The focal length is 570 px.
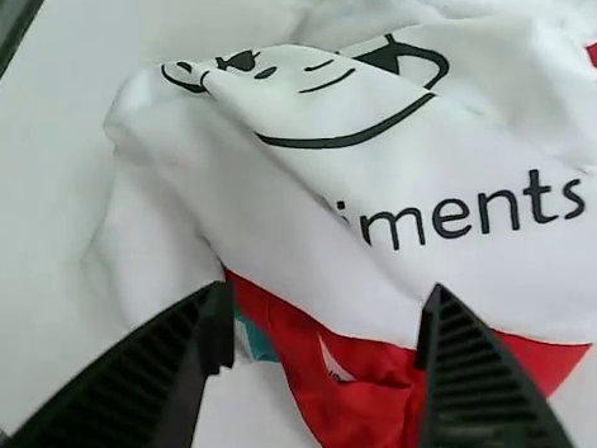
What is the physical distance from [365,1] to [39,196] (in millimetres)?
218

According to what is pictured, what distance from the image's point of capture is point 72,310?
0.312 meters

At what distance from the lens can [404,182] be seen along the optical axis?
185mm

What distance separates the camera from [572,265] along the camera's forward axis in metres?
0.192

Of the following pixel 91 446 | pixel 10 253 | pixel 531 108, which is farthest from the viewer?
pixel 10 253

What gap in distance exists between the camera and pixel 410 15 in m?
0.221

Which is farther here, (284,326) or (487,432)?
(284,326)

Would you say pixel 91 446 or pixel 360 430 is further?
pixel 360 430

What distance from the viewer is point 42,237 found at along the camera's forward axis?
1.071ft

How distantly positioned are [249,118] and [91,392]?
0.123m

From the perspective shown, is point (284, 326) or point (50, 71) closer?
point (284, 326)

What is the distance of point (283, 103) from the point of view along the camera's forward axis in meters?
0.196

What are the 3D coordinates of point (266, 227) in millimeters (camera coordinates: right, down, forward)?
(-12, 1, 208)

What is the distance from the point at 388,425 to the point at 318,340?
0.146 feet

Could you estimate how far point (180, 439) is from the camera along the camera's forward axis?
0.330 feet

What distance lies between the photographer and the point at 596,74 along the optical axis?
178 millimetres

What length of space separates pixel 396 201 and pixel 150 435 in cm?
11.8

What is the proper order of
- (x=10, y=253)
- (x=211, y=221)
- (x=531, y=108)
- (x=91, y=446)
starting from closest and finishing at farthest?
(x=91, y=446), (x=531, y=108), (x=211, y=221), (x=10, y=253)

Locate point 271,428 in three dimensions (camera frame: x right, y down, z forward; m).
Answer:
(-0.013, 0.096, 0.270)

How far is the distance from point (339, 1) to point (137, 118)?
0.099 m

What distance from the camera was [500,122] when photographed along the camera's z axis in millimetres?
183

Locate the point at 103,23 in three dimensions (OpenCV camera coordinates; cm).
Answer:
(-11.9, -12.2, 34.1)
